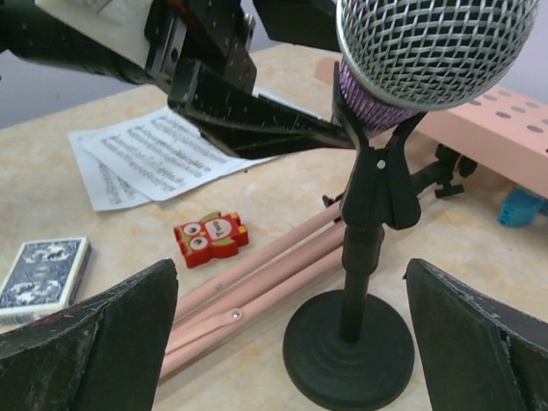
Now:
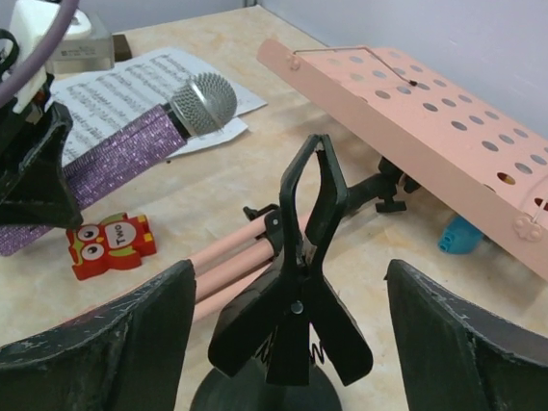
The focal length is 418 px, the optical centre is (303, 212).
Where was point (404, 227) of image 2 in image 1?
[464, 208]
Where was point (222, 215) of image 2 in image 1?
[300, 209]
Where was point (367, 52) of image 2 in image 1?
hidden
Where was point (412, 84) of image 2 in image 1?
hidden
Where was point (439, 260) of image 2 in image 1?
[501, 233]
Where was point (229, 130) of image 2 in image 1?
hidden
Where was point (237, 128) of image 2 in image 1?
hidden
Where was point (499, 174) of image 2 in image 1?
[547, 150]
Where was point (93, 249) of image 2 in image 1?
[199, 241]
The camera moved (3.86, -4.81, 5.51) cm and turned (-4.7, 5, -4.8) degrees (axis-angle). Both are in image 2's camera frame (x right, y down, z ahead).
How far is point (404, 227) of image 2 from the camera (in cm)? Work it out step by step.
Match in image 1: (464, 208)
Lens distortion: small
Corrected for the turn = (464, 208) rotated by (4.7, -5, 4.8) degrees = (425, 186)
Parallax in y = 186 - 227 = -41 px
Pixels from centre = 186 - 212 = -26 px
Depth = (focal length * move down - pixels from centre * move ahead) / parallax = (418 * (-4.81) - (-26) * 5.51) / (-41) = (-2010.58 - (-143.26)) / (-41) = -1867.32 / (-41) = 45.5 cm
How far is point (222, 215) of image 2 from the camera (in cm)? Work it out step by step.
Match in image 1: (300, 209)
Lens distortion: small
Corrected for the turn = (300, 209) rotated by (4.7, -5, 4.8) degrees = (265, 173)
Parallax in x = 265 - 222 = 43 px
Pixels from centre = 265 - 303 = -38 px
Depth = (focal length * move right - pixels from centre * move ahead) / parallax = (418 * 3.86 - (-38) * 5.51) / 43 = (1613.48 - (-209.38)) / 43 = 1822.86 / 43 = 42.4 cm
